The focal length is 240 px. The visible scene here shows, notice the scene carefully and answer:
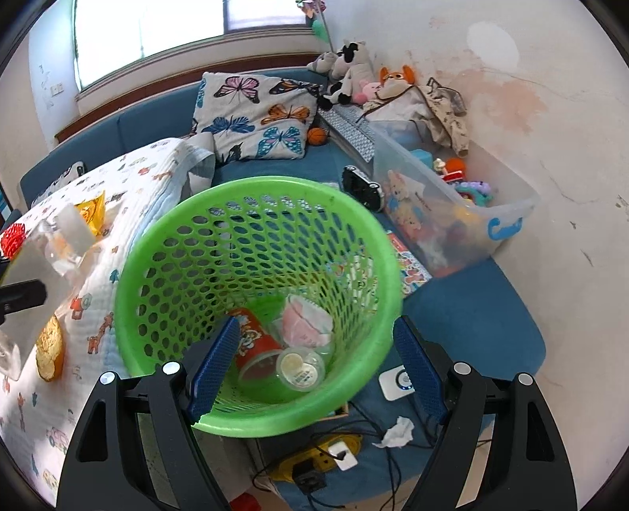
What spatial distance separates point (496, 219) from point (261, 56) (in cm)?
157.3

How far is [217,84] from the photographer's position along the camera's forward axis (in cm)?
85.5

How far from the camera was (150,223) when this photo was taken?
0.25m

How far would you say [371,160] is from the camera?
74.5cm

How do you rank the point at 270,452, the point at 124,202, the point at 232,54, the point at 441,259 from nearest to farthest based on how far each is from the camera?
the point at 124,202, the point at 270,452, the point at 441,259, the point at 232,54

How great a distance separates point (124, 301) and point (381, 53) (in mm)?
1250

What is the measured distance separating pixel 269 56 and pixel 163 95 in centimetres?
70.9

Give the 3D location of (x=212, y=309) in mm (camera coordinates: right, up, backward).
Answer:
(-159, -84, -350)

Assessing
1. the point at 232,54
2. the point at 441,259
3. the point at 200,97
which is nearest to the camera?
the point at 441,259

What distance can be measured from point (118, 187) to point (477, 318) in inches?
31.54

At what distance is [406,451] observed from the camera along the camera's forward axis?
1.019ft

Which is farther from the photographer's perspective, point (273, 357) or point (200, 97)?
point (200, 97)

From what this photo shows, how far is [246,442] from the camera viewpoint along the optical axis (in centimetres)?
35.0

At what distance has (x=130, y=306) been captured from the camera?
18.0cm

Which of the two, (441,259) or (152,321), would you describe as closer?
(152,321)

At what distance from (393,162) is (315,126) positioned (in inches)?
26.97

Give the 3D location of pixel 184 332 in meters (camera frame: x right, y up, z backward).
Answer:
(-0.167, -0.099, -0.272)

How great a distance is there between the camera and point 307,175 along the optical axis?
0.87 metres

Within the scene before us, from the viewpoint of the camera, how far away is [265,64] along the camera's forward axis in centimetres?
111.6

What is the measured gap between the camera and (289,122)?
978 millimetres

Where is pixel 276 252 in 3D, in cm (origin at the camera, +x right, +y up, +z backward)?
(-5.6, 0.4, -36.0)

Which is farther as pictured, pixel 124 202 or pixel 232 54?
pixel 232 54

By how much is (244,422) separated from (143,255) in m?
0.20
